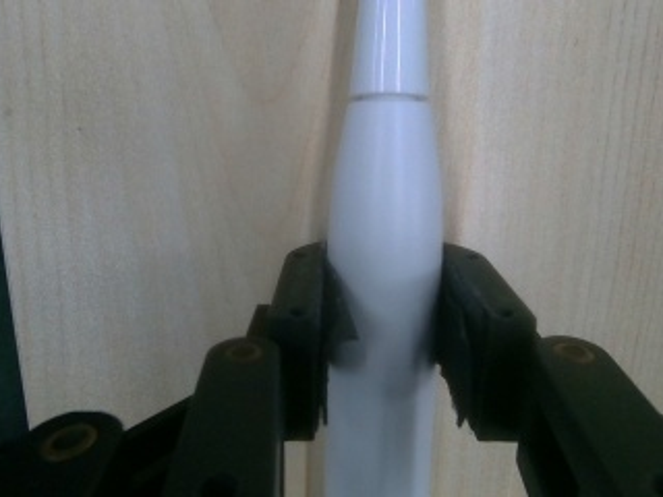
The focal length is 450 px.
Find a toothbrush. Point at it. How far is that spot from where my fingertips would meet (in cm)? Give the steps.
Where the fingertips would meet: pixel (374, 283), depth ≈ 11.2 cm
Toothbrush: pixel (386, 218), depth ≈ 8.1 cm
Forward = object depth - fingertip depth = 8.1 - 11.2 = -3.1 cm
Right of the fingertips ≈ 0.0 cm
Down from the fingertips ≈ -1.4 cm
Distance = √(forward² + right² + down²) = √((-3.1)² + 0.0² + (-1.4)²) = 3.4 cm
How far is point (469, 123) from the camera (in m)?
0.099
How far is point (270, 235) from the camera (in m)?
0.105
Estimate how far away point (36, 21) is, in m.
0.092
